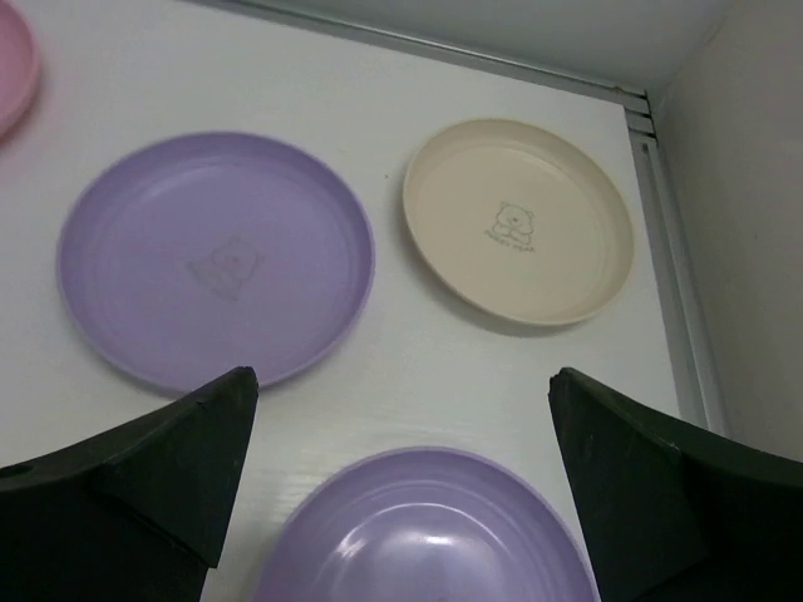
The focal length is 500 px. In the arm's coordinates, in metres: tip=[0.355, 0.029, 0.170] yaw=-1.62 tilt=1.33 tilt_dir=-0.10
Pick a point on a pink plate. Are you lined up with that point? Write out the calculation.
Pink plate: pixel (20, 68)
Where the gripper would land if lowered straight down: (357, 464)
Error right in the picture ≈ -0.266 m
Error up in the picture ≈ 0.285 m
Picture right, in the arm's axes = (cos(yaw), sin(yaw)) = (cos(-1.62), sin(-1.62)) = (-0.049, -0.999)
Picture up, in the arm's axes = (-sin(yaw), cos(yaw)) = (0.999, -0.049)
Move = error right × picture right + error up × picture up = -0.266 × (-0.049, -0.999) + 0.285 × (0.999, -0.049) = (0.298, 0.252) m
New position = tip + move = (0.355, 0.029) + (0.298, 0.252) = (0.653, 0.281) m
Length of the move = √(0.298² + 0.252²) = 0.390 m
Lined up (within 0.02 m)? 0.390 ≥ 0.02, so no
